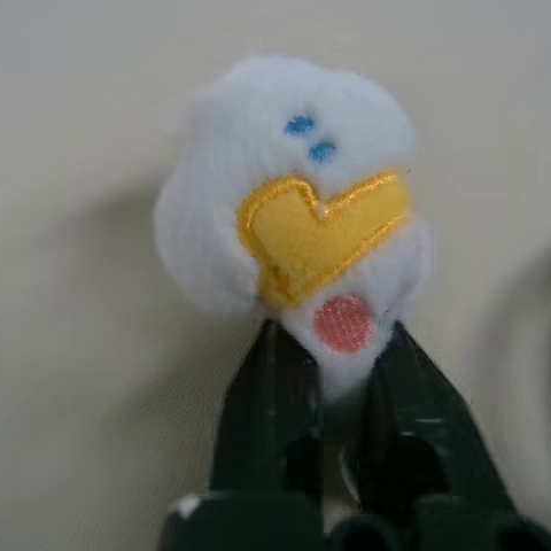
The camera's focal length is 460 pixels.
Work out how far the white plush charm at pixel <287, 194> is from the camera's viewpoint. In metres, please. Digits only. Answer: 0.074
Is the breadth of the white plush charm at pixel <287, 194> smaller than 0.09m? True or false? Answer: True
